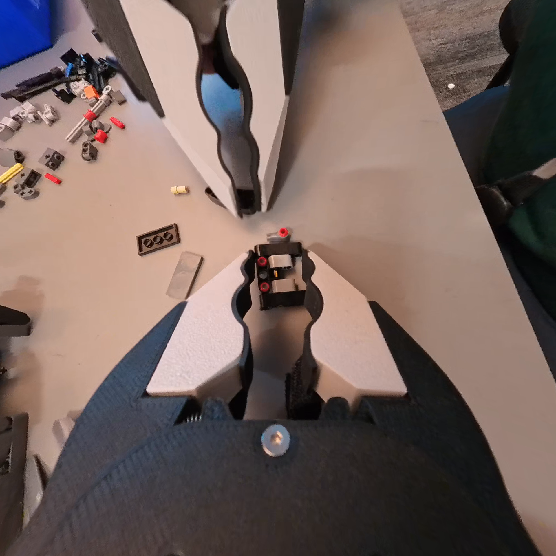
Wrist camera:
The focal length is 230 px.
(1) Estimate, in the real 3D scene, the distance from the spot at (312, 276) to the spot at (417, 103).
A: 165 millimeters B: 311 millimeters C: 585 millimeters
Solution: A
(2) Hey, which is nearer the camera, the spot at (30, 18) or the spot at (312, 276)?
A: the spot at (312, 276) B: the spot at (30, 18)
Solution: A
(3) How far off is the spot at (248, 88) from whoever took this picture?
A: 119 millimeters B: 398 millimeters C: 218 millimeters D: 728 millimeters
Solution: A
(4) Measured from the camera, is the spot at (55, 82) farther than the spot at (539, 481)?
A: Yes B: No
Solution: A
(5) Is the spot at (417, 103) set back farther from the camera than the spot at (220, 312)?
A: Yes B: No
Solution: A
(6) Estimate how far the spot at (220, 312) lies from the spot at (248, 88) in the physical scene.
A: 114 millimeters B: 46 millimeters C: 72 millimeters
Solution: A
